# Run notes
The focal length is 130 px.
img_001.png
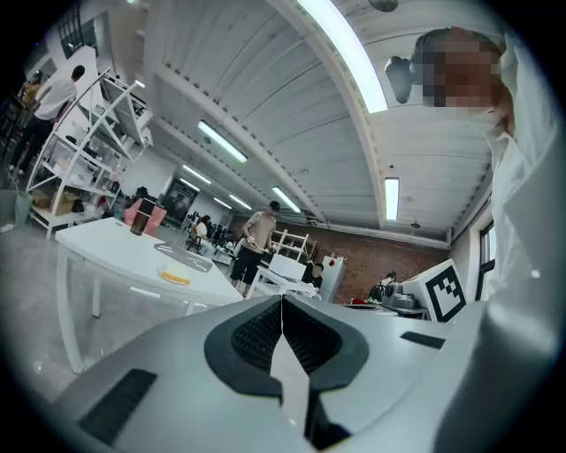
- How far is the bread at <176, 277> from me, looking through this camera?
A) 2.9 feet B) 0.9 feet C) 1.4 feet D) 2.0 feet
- C
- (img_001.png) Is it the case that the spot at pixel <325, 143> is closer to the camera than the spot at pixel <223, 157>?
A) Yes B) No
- A
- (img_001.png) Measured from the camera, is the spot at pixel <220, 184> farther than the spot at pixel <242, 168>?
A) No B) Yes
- B
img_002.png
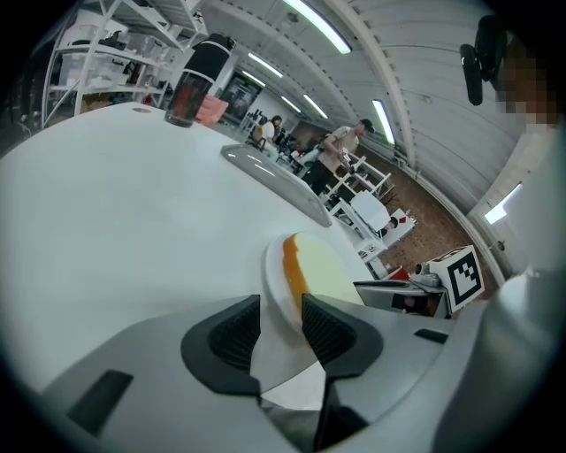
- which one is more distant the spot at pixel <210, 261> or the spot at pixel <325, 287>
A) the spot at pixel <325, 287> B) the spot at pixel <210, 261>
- A
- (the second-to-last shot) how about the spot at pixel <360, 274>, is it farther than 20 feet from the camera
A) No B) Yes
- A
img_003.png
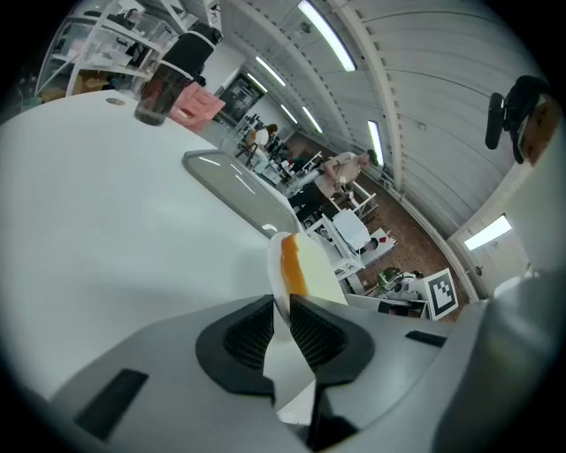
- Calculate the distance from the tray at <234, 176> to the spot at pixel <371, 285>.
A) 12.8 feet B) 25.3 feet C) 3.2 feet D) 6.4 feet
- A
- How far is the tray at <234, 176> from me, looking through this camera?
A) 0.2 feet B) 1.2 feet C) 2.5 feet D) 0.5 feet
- B
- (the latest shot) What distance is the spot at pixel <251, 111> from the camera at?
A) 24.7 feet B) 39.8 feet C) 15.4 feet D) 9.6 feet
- C
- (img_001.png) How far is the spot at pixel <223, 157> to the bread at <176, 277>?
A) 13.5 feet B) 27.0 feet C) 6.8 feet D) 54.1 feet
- A
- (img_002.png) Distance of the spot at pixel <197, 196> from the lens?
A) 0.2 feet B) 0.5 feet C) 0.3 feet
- B
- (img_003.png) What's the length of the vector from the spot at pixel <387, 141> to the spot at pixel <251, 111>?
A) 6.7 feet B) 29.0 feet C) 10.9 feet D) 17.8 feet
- D
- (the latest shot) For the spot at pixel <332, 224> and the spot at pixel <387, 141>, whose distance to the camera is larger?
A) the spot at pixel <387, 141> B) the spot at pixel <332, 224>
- A
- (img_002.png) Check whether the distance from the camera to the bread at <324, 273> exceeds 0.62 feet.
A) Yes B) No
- B
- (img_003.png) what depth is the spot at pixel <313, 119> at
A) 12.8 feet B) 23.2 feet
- A
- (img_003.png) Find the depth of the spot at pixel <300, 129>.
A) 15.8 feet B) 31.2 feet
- A
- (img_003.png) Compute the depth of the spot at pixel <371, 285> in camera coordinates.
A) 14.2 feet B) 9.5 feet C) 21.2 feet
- B
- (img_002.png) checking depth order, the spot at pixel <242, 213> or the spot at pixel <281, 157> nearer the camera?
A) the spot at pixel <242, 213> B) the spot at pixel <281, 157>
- A
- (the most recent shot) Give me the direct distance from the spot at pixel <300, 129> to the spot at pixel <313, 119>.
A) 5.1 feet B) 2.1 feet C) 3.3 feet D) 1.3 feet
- C
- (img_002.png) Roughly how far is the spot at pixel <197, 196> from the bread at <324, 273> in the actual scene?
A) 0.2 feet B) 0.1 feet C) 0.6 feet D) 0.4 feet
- C
